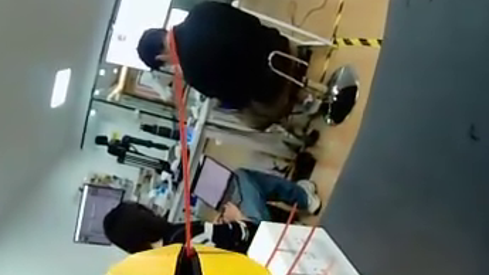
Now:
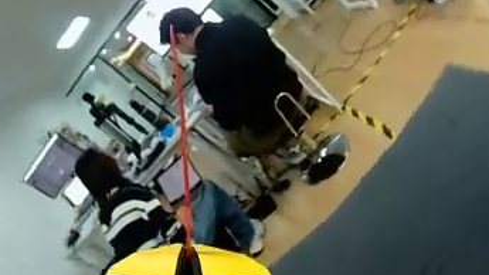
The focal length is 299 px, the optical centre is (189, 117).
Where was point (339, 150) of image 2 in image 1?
[349, 82]
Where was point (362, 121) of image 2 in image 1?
[357, 45]
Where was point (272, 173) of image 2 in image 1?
[298, 131]
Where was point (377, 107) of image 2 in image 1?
[367, 26]
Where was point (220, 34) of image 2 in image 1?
[192, 28]
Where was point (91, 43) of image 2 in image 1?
[82, 89]
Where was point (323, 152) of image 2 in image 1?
[335, 90]
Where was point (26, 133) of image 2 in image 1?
[59, 198]
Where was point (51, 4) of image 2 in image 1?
[29, 71]
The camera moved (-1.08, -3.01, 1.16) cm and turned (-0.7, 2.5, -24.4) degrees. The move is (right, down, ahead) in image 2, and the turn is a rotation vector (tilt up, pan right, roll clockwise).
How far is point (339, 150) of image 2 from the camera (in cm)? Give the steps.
Same point in image 1: (349, 82)
Lens distortion: too large to triangulate
Depth ~ 160.0 cm
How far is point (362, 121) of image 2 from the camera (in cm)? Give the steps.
Same point in image 1: (357, 45)
Lens distortion: too large to triangulate
Depth ~ 159.6 cm
